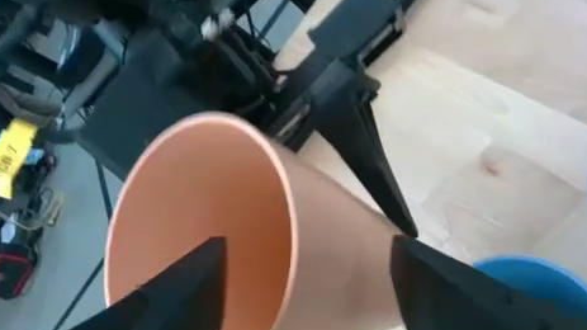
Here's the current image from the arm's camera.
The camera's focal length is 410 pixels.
* **camera-to-point (127,324) distance:** 5.9 cm.
* **point (540,216) distance to camera:** 34.4 cm.
* **excess range of point (81,182) relative to point (476,111):** 317.8 cm.
* **point (81,182)–point (221,218) distance:** 394.3 cm.
* **range to point (539,224):** 34.2 cm.
* **direct distance point (454,236)–point (476,111):** 12.9 cm.
* **farther target (point (221,218), point (454,236)):** Point (454,236).
* **d(point (539,224), point (127,324)):** 36.3 cm.
